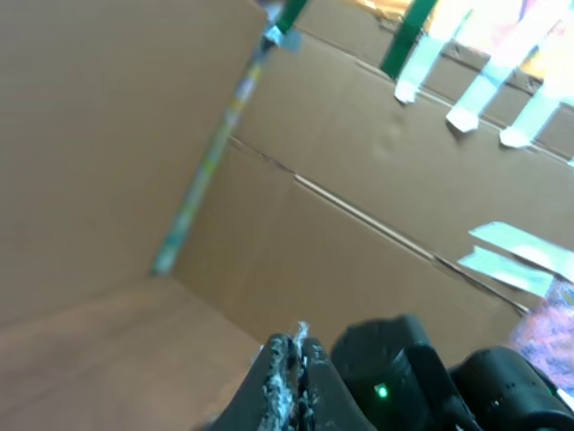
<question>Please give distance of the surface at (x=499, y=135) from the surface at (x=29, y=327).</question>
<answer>39.8 inches.</answer>
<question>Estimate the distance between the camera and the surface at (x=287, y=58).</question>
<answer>37.7 inches.</answer>
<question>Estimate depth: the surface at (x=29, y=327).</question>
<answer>29.7 inches.</answer>
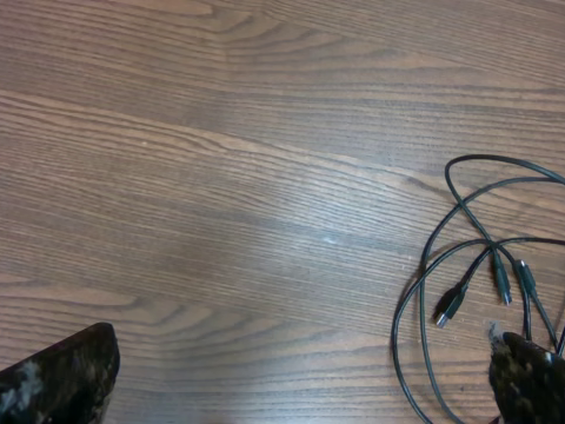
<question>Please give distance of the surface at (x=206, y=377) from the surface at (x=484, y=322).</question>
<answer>10.7 inches.</answer>
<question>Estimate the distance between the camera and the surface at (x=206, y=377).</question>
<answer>13.8 inches.</answer>
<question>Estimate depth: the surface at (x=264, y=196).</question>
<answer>14.3 inches.</answer>
